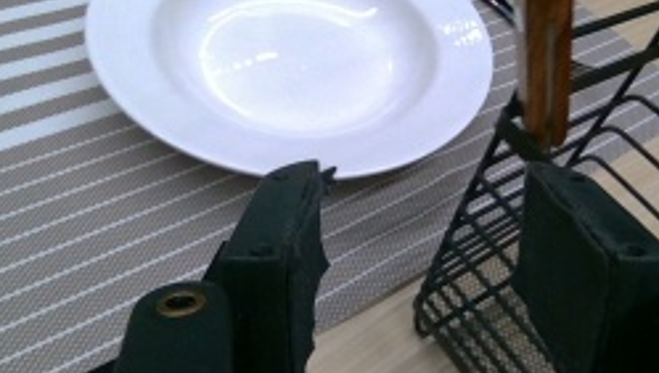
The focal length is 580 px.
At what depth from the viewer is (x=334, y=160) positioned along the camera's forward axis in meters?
0.258

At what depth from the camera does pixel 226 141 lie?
257 millimetres

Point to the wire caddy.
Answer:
[633,194]

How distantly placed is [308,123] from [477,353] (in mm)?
141

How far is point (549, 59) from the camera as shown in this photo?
0.118 m

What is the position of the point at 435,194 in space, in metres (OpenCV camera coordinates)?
(0.054, 0.004, 0.291)

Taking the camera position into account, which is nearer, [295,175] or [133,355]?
[133,355]

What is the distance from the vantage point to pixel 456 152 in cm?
30.9

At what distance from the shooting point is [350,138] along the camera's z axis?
277mm

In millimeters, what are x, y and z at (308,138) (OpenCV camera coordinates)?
(-10, -24, 286)

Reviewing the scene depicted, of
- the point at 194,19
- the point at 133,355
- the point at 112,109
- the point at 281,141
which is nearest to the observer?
the point at 133,355

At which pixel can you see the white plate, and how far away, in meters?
[287, 35], 0.339 meters

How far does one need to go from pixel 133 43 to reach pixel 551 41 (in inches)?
9.01

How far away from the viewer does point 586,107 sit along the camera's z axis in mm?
342

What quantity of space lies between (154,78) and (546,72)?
206 mm

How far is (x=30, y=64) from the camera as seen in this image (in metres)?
0.315

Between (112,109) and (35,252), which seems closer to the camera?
(35,252)

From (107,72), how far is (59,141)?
0.147 feet

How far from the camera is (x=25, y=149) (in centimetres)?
28.2
